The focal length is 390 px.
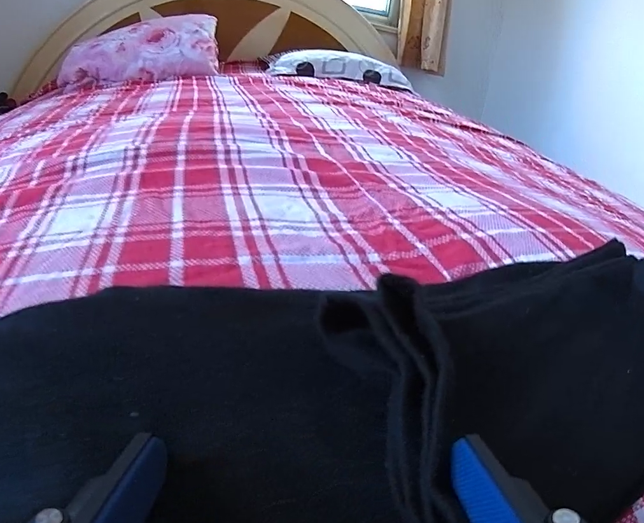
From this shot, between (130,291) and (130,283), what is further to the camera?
(130,283)

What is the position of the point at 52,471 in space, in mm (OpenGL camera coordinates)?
(-83, -60, -85)

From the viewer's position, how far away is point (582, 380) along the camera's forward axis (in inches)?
5.92

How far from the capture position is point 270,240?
10.13 inches

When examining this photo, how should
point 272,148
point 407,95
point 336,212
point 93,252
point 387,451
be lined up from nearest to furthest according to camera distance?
1. point 387,451
2. point 93,252
3. point 336,212
4. point 272,148
5. point 407,95

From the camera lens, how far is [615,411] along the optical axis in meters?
0.138

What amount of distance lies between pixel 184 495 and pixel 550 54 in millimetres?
2336

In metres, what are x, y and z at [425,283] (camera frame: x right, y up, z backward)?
(0.064, -0.012, -0.237)

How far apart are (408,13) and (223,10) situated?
2.902 ft

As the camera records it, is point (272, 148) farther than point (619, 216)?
No

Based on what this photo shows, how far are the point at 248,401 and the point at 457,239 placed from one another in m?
0.208

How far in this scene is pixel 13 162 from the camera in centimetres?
36.8

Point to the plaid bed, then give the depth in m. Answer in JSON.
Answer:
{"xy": [221, 184], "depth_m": 0.329}

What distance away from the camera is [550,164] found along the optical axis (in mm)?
794

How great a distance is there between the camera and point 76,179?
1.040 ft

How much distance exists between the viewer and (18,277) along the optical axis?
18.8 centimetres

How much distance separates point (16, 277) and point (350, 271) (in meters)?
0.211

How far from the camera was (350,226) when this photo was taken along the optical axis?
11.48 inches
